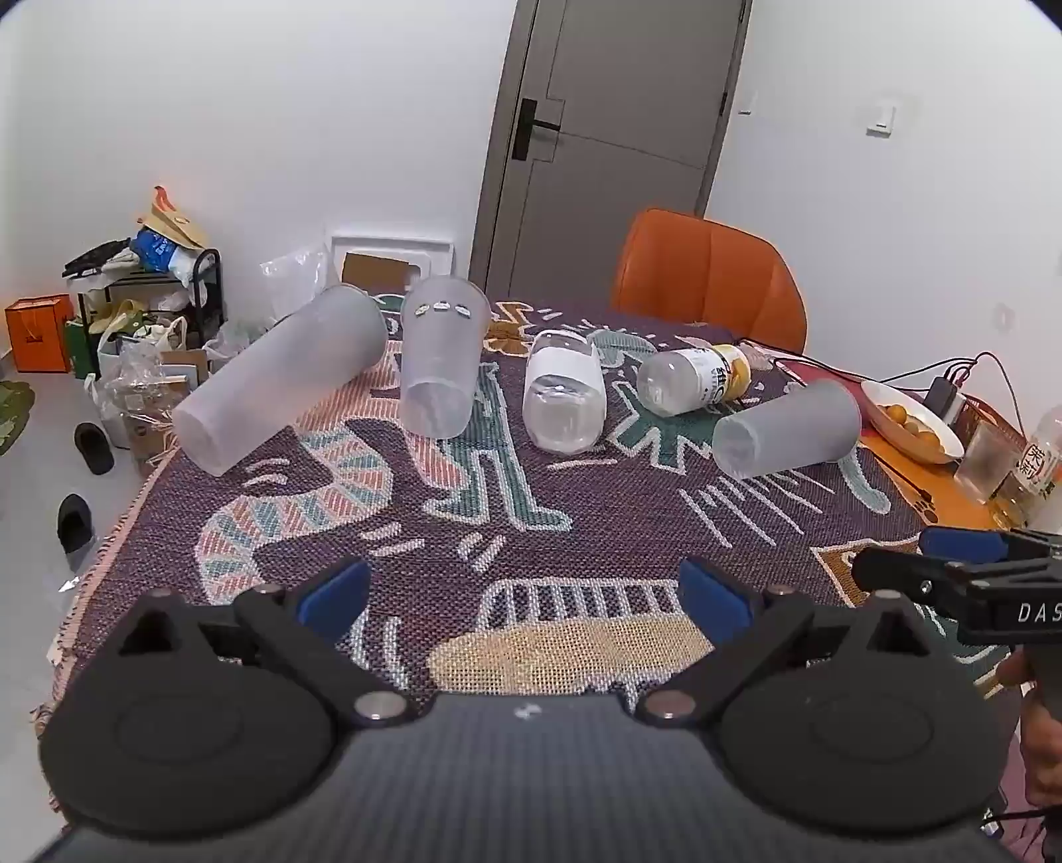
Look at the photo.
**Question:** Is a right pan the correct fix for the yellow-labelled bottle seen at (697, 379) being off-centre?
**Answer:** yes

**Question:** Measured horizontally, which side edge of the photo is a shorter distance from the yellow-labelled bottle seen at (697, 379): left or right?
**Answer:** right

